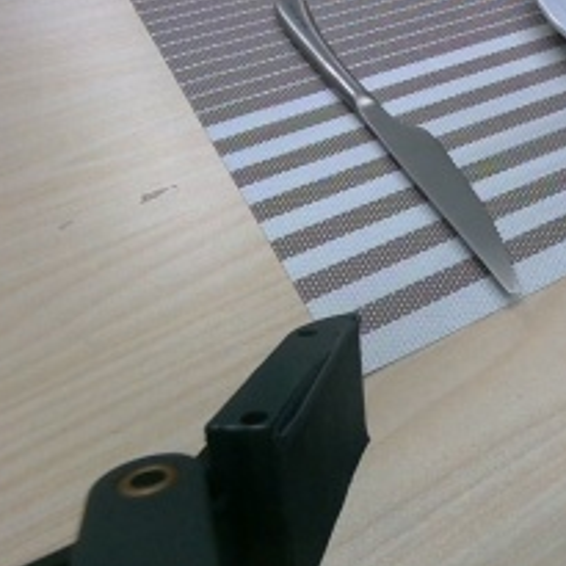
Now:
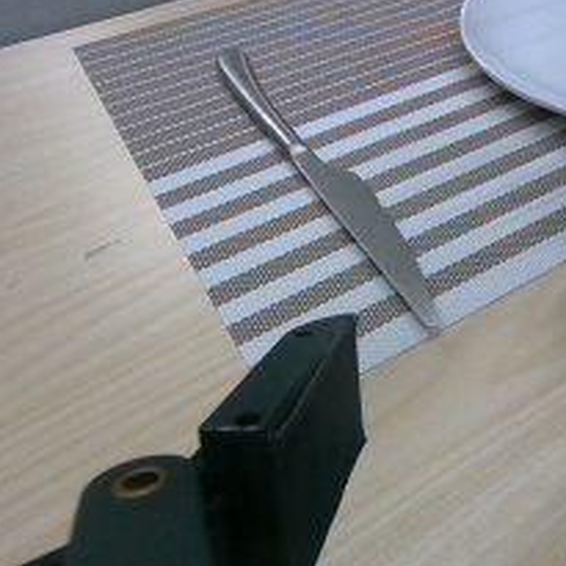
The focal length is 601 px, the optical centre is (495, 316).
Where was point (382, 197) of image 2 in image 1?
[454, 156]
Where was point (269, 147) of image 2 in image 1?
[332, 98]
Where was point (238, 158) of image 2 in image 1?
[300, 108]
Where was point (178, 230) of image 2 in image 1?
[238, 178]
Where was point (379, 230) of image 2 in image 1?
[454, 190]
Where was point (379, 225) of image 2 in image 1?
[454, 184]
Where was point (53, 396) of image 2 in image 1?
[111, 343]
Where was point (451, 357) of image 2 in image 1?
[533, 327]
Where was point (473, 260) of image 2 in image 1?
[552, 228]
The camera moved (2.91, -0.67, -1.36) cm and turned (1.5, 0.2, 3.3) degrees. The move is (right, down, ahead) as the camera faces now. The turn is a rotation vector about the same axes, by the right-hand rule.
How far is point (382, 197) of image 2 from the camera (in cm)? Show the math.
In image 1: (454, 156)
Lens distortion: small
Without the rotation = (454, 156) rotated by (-1.5, -0.2, -3.3) degrees = (444, 175)
Parallax in x = 444 − 382 = 62 px
Pixels from centre = 444 − 495 = -51 px
Depth = (focal length × move right − pixels from centre × move ahead) ÷ parallax = (601 × 2.91 − (-51) × (-1.36)) ÷ 62 = (1748.91 − 69.36) ÷ 62 = 1679.55 ÷ 62 = 27.1 cm
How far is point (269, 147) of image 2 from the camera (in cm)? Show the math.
In image 1: (332, 98)
Lens distortion: small
Without the rotation = (332, 98) rotated by (-1.5, -0.2, -3.3) degrees = (319, 125)
Parallax in x = 319 − 269 = 50 px
Pixels from centre = 319 − 495 = -176 px
Depth = (focal length × move right − pixels from centre × move ahead) ÷ parallax = (601 × 2.91 − (-176) × (-1.36)) ÷ 50 = (1748.91 − 239.36) ÷ 50 = 1509.55 ÷ 50 = 30.2 cm
